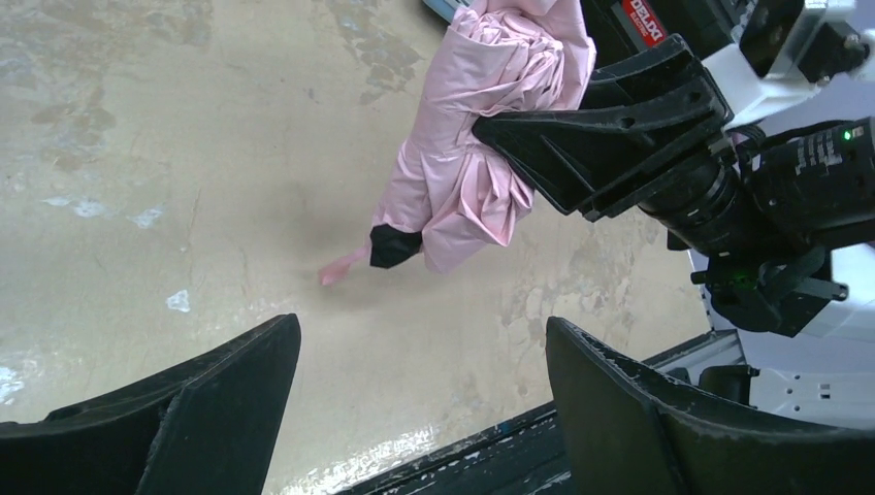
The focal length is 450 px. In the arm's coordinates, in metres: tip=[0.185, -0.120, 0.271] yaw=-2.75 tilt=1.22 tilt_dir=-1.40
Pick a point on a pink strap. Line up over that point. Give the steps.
Pink strap: at (332, 273)
Spot straight below the gripper: (260, 364)
Offset right in the image ~ 0.050 m
Offset up in the image ~ 0.082 m
Image right, in the arm's axes = (cos(yaw), sin(yaw)) = (cos(-2.75), sin(-2.75)) = (-0.924, -0.382)
Image up, in the arm's axes = (-sin(yaw), cos(yaw)) = (0.382, -0.924)
Move = offset right * image right + offset up * image up = 0.050 * (-0.924, -0.382) + 0.082 * (0.382, -0.924) = (-0.015, -0.095) m
Target = tip + move = (0.185, -0.120) + (-0.015, -0.095) = (0.170, -0.215) m
Length of the move = sqrt((-0.015)**2 + (-0.095)**2) = 0.096 m
Lined up already (within 0.02 m)? 0.096 >= 0.02, so no
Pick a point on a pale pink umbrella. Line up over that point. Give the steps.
Pale pink umbrella: at (515, 57)
Spot straight below the gripper: (260, 364)
Offset right in the image ~ 0.052 m
Offset up in the image ~ 0.137 m
Image right, in the arm's axes = (cos(yaw), sin(yaw)) = (cos(-2.75), sin(-2.75)) = (-0.924, -0.382)
Image up, in the arm's axes = (-sin(yaw), cos(yaw)) = (0.382, -0.924)
Move = offset right * image right + offset up * image up = 0.052 * (-0.924, -0.382) + 0.137 * (0.382, -0.924) = (0.004, -0.146) m
Target = tip + move = (0.185, -0.120) + (0.004, -0.146) = (0.189, -0.266) m
Length of the move = sqrt(0.004**2 + (-0.146)**2) = 0.146 m
Lined up already (within 0.02 m)? 0.146 >= 0.02, so no
